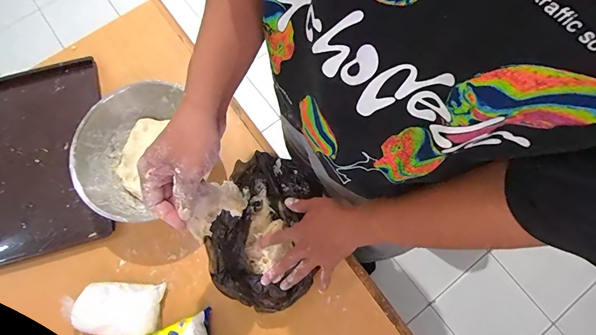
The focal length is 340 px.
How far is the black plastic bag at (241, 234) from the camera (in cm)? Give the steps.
Edges: (262, 151), (262, 312)
True span ≈ 26.8 cm
Apparent span = 312 − 151 = 161 px
Distance = focal length × true span / apparent span = 340 × 26.8 / 161 = 56.6 cm
